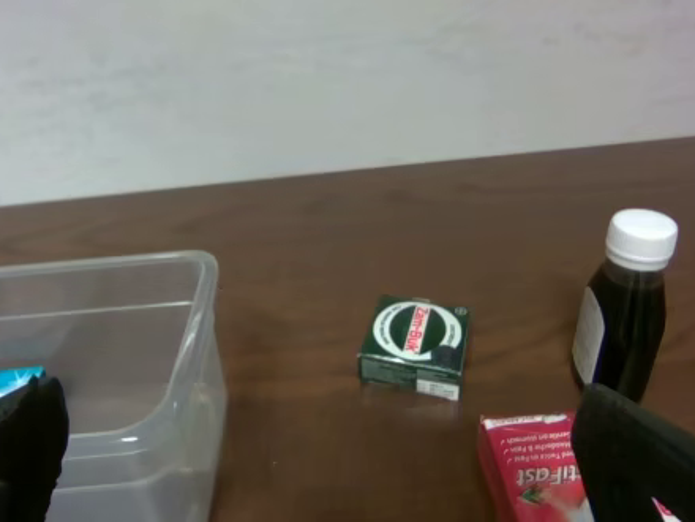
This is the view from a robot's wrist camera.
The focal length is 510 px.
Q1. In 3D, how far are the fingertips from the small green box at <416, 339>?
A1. 9.3 inches

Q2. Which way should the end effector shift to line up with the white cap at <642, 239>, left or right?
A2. Right

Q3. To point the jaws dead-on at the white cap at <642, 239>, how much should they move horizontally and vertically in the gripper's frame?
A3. 6.1 inches right, 1.3 inches down

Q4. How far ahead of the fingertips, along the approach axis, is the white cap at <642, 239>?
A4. 6.1 inches

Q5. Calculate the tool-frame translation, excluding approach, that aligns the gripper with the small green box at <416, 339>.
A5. 2.3 inches right, 4.8 inches down

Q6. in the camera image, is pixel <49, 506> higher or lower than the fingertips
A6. Lower

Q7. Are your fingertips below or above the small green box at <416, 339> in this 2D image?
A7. Below

